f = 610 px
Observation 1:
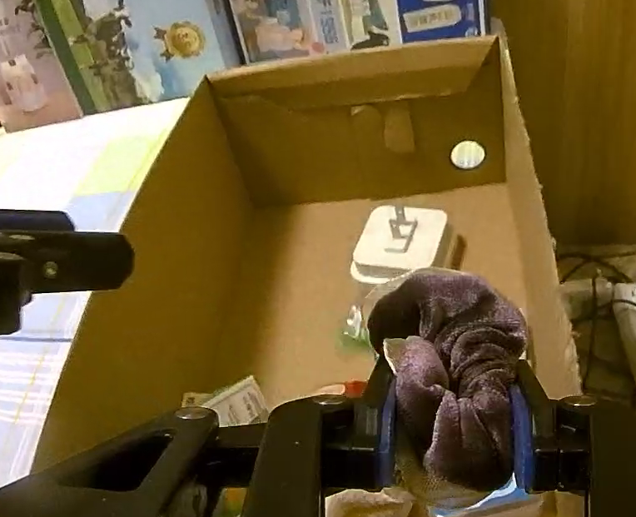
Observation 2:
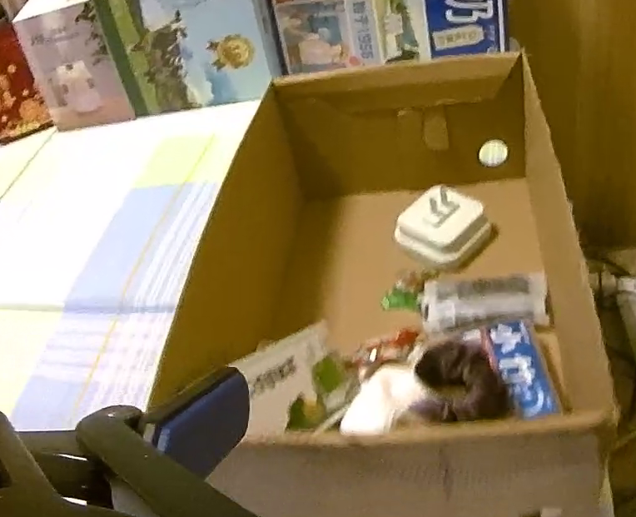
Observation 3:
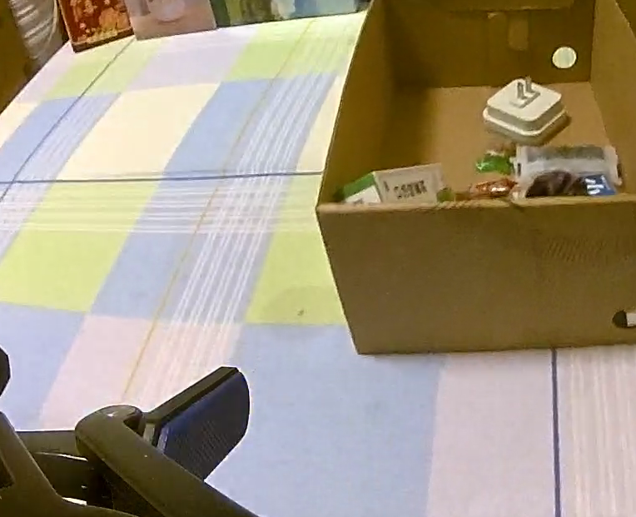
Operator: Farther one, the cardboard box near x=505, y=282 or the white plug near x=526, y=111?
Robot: the white plug
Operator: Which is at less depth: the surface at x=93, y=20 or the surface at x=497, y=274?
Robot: the surface at x=497, y=274
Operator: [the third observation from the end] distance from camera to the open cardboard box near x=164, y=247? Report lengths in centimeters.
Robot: 36.8cm
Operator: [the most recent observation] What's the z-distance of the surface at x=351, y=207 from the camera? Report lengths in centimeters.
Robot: 33.0cm
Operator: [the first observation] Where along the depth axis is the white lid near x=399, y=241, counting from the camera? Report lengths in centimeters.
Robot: 41.0cm
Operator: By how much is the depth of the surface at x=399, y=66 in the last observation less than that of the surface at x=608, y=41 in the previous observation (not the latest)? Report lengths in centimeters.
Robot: 12.6cm
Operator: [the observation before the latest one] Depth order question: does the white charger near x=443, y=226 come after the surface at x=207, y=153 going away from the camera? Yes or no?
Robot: no
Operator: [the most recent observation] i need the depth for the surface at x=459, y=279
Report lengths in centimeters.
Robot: 35.3cm
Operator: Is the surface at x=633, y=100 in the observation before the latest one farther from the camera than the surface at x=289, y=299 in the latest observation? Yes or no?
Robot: yes
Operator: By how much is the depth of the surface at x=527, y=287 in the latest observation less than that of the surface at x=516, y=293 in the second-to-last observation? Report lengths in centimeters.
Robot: 7.6cm
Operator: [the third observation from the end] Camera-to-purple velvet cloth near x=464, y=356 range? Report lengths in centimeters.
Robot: 13.1cm
